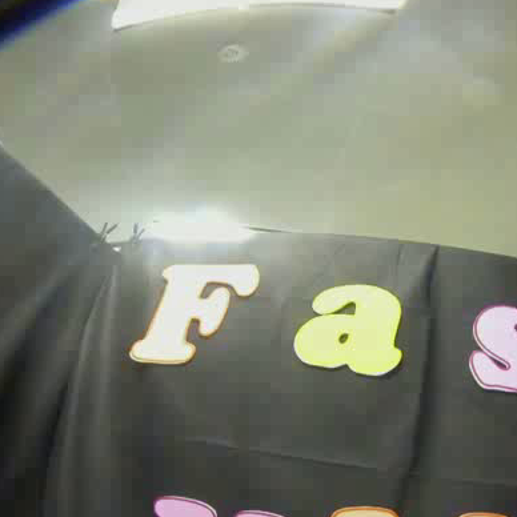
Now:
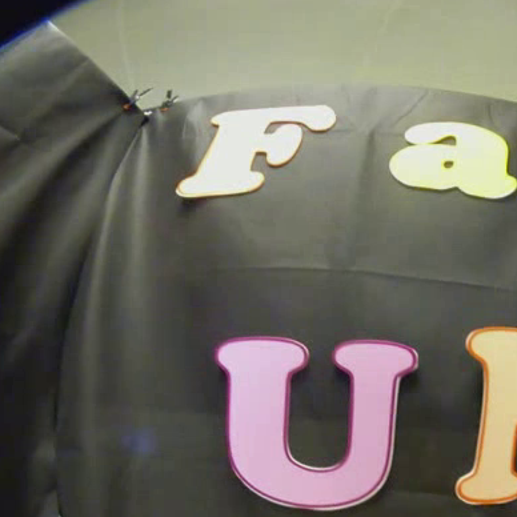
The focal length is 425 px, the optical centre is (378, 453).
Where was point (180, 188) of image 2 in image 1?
[133, 351]
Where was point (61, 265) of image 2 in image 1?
[46, 405]
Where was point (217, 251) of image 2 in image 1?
[157, 418]
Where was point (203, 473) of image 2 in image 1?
out of view
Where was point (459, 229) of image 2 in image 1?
[343, 408]
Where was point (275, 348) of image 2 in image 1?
[193, 508]
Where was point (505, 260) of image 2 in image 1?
[378, 439]
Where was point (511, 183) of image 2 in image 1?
[395, 356]
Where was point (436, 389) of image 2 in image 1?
out of view
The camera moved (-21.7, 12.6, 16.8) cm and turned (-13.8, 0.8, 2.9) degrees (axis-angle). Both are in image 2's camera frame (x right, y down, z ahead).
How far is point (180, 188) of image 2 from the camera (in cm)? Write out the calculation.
Match in image 1: (133, 351)
Lens distortion: too large to triangulate
Estimated depth ~ 56.6 cm
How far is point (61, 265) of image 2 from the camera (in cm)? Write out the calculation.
Match in image 1: (46, 405)
Lens distortion: too large to triangulate
Estimated depth ~ 53.1 cm
